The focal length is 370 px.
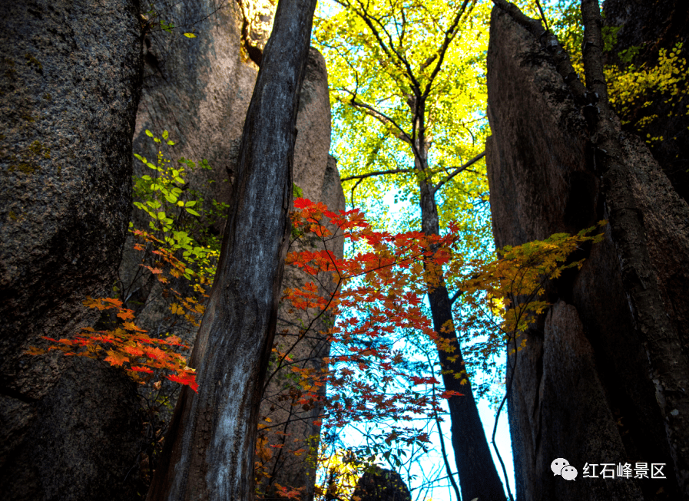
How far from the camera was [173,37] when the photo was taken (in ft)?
18.4

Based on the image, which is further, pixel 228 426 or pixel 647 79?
pixel 647 79

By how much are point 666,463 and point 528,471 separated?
223 cm

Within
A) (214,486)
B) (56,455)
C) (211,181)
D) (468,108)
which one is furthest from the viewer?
(468,108)

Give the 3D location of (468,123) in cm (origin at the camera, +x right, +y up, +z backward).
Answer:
(480, 491, -1439)

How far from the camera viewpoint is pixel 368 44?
432 inches

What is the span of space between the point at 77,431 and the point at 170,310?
199 cm

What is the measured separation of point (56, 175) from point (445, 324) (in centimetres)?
544

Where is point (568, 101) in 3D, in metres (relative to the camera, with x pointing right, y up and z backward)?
(3.26, 2.16, -5.42)

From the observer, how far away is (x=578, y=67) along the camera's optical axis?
7.77 meters

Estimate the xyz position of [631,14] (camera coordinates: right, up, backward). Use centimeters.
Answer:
(547, 452, -713)

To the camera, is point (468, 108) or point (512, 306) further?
point (468, 108)

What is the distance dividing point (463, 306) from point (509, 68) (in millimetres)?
5849

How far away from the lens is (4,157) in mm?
2123

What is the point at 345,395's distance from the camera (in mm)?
4652

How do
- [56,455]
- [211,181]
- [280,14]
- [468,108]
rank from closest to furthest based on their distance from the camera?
1. [56,455]
2. [280,14]
3. [211,181]
4. [468,108]

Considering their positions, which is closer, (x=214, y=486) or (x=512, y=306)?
(x=214, y=486)

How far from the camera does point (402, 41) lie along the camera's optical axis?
10.7 metres

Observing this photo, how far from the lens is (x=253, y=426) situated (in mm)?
2326

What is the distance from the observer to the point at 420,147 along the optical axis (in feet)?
34.4

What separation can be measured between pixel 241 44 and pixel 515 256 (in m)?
6.35

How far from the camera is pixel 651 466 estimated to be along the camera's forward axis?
389cm

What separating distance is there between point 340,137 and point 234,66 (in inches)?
328
